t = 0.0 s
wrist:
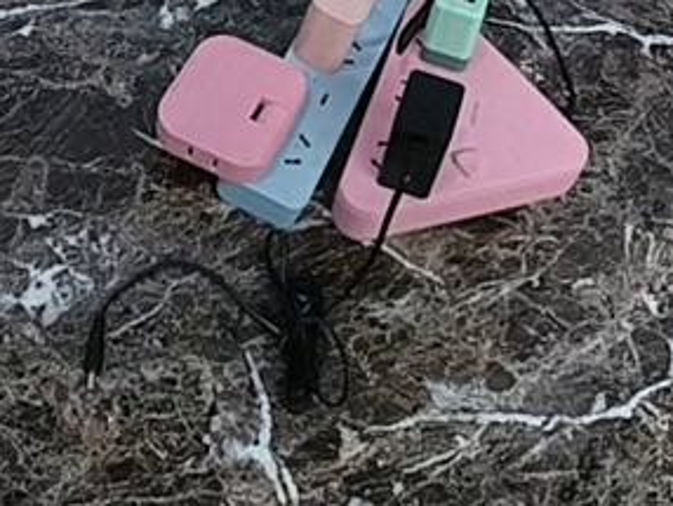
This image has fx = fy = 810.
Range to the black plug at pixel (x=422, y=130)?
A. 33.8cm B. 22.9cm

A

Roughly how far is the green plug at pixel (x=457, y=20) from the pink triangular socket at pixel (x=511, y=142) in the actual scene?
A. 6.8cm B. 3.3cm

A

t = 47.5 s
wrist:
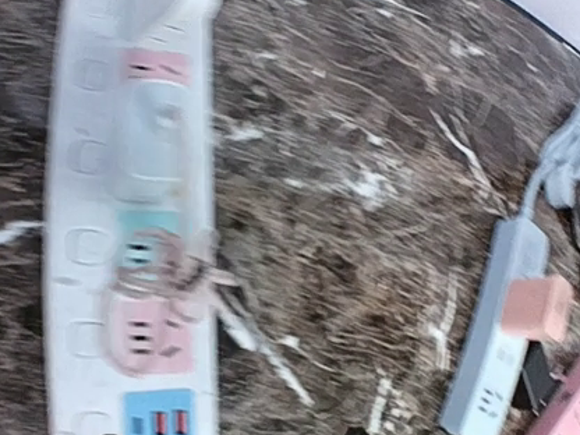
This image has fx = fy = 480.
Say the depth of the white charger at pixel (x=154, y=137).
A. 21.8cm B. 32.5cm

A

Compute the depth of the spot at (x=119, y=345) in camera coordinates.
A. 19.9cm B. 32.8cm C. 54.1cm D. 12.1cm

A

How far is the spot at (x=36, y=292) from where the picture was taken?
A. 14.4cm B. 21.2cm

B

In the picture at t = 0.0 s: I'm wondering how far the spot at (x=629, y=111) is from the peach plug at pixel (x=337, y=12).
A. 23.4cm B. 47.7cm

A

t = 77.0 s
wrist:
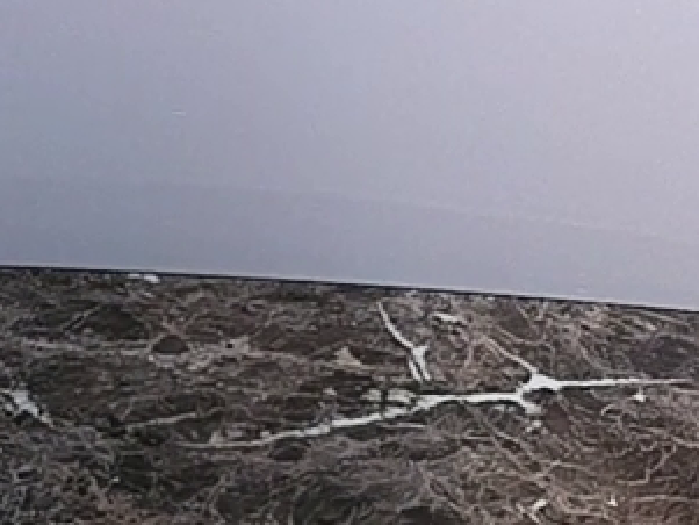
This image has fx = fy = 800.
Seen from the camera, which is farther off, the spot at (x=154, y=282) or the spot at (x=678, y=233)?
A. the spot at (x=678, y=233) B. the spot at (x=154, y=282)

A

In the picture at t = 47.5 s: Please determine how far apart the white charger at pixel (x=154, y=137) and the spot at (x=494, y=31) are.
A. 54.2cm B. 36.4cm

B

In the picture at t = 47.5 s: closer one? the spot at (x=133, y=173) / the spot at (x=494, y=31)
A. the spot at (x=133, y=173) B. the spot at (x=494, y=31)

A

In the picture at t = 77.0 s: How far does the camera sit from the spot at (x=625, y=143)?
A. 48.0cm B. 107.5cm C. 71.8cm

A

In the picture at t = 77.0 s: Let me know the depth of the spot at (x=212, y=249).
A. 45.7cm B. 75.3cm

A

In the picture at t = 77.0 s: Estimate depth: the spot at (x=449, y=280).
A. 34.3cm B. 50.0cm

B

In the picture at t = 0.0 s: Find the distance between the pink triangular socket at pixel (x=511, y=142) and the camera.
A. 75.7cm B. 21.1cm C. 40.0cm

C

